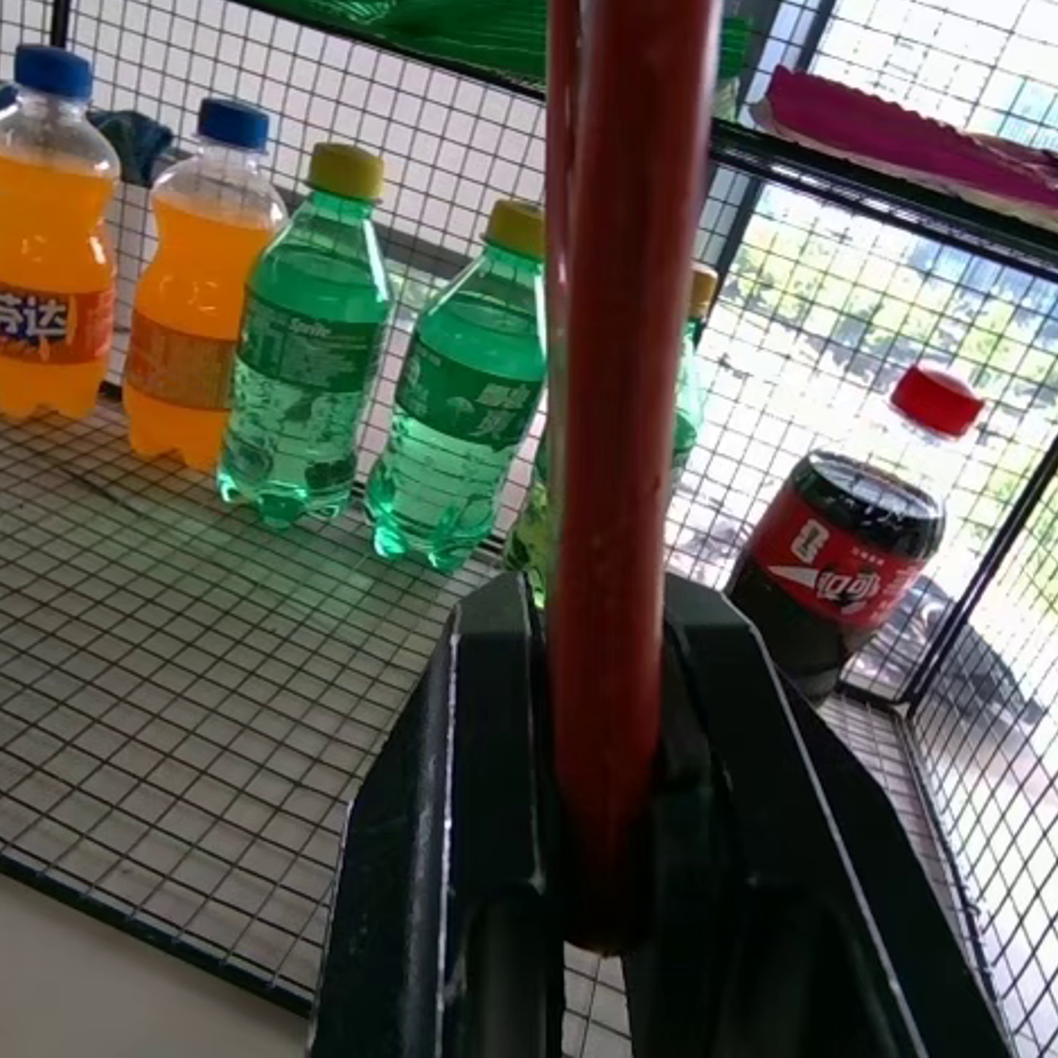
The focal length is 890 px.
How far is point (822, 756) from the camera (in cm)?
6.5
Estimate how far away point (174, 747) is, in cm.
27.1
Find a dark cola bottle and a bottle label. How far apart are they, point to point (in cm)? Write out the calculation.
Dark cola bottle: at (849, 529), depth ≈ 32.5 cm
Bottle label: at (23, 323), depth ≈ 39.8 cm
Difference in the image plane ≈ 35.3 cm
Depth difference = 39.8 − 32.5 = 7.3 cm
Total distance = √(difference in the image plane² + depth difference²) = √(35.3² + 7.3²) = 36.0 cm
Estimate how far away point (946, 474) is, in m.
0.324
